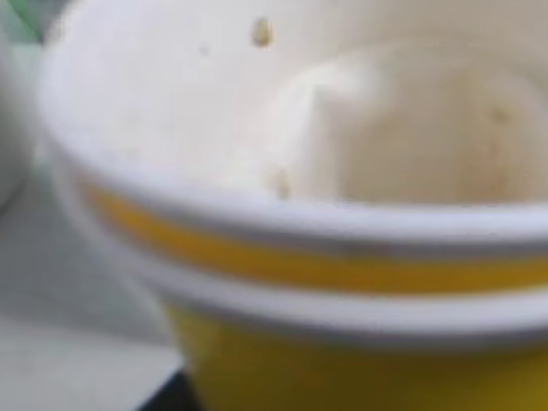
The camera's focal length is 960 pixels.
Input: Estimate the real-world distance between the surface at (87, 245) and the surface at (247, 400). Answer in a sentence.
Output: The estimated distance from the surface at (247, 400) to the surface at (87, 245) is 18.5 cm.
Input: the depth at the surface at (247, 400)? Answer in a sentence.
Output: In this image, the depth of the surface at (247, 400) is roughly 7.5 cm.
Input: Which is at a greater distance from the camera, the surface at (421, 6) or the surface at (0, 214)? Answer in a sentence.
Output: Seen from the camera, of the surface at (421, 6) and the surface at (0, 214) the further one is the surface at (0, 214).
